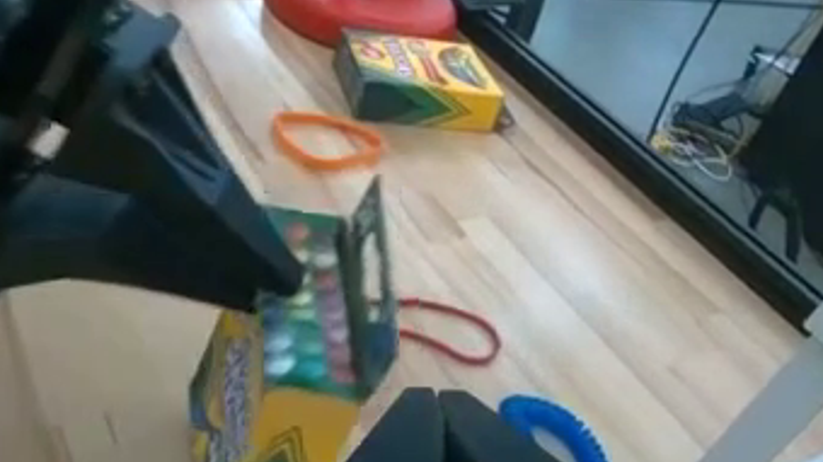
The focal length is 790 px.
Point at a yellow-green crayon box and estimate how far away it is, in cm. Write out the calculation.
Location: (419, 83)
Endpoints: (338, 72), (501, 92)
Size in the image = √((501 - 338)² + (92 - 72)²) = 164 px
Real size ≈ 10.6 cm
Depth = focal length · real size / size in the image = 790 · 10.6 / 164 = 51.1 cm
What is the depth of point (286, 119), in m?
0.469
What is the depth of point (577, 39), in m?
3.111
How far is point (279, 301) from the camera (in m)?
0.206
